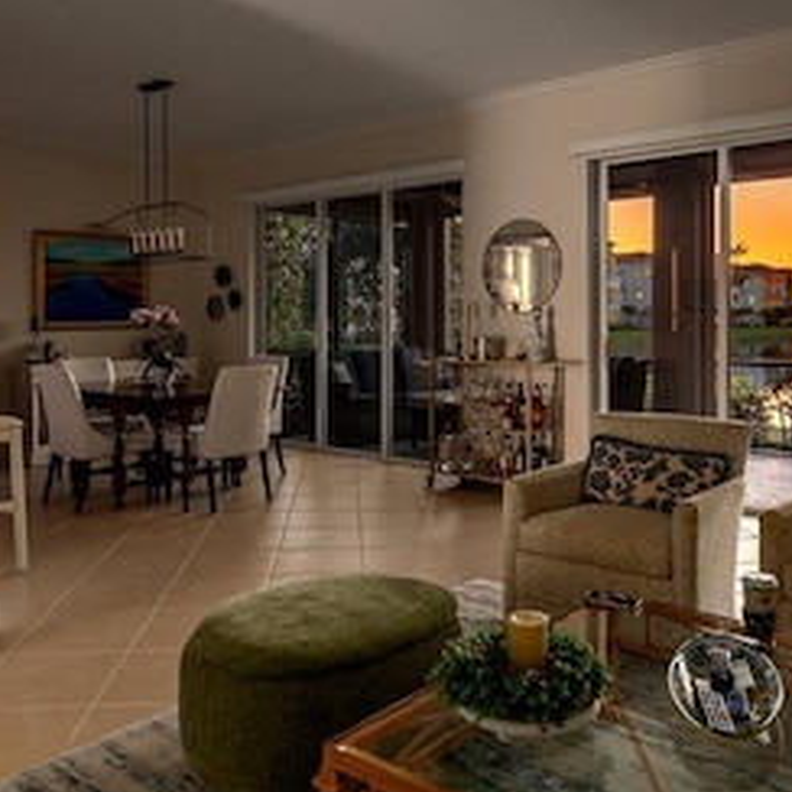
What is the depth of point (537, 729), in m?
1.608
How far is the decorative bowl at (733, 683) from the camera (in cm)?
182.7
